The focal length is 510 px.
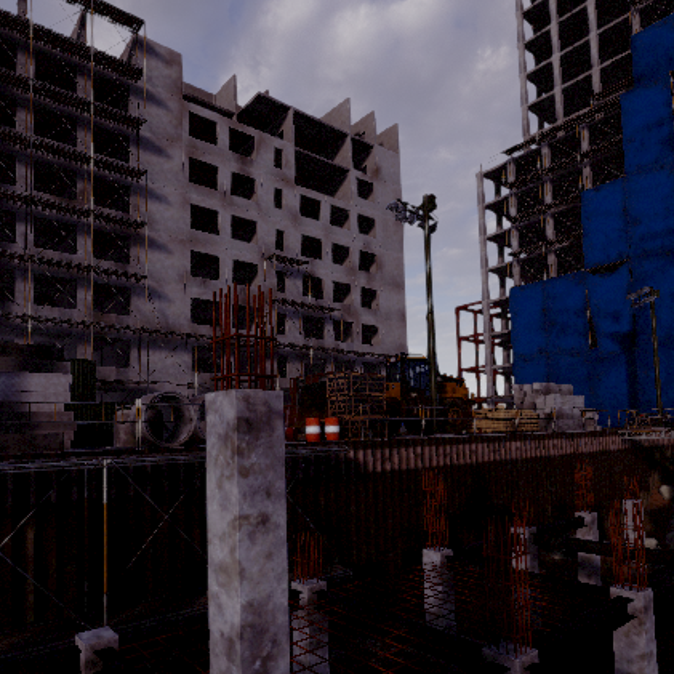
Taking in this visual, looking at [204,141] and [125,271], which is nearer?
[125,271]

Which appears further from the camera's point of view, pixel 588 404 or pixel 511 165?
pixel 511 165

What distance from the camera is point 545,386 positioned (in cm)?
3265

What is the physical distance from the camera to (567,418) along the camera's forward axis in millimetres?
32758

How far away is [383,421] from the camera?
21.7 m

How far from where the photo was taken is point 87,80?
128ft

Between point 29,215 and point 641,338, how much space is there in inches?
2079

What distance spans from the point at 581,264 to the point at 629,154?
1198cm

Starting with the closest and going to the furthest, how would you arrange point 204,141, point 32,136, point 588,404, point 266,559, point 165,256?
point 266,559 < point 32,136 < point 165,256 < point 204,141 < point 588,404

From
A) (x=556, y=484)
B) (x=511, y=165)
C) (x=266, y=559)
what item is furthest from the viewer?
(x=511, y=165)

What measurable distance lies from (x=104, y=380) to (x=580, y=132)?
179ft

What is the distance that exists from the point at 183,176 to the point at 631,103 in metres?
42.9

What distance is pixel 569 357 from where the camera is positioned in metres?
56.0

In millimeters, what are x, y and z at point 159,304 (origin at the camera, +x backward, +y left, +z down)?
(-39889, 14218, -2441)

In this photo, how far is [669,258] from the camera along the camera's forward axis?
51079 millimetres

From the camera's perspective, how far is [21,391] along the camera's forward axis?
14448mm

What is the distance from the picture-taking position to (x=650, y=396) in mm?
50351

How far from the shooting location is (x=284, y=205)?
167 ft

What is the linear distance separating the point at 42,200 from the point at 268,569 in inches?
1426

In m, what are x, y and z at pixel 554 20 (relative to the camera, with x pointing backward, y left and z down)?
(-68.78, -24.74, -36.35)

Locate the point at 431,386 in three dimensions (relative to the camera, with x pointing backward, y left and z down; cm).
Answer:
(-2423, -423, 242)

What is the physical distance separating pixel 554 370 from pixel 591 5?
4124cm

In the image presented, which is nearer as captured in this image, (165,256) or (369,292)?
(165,256)
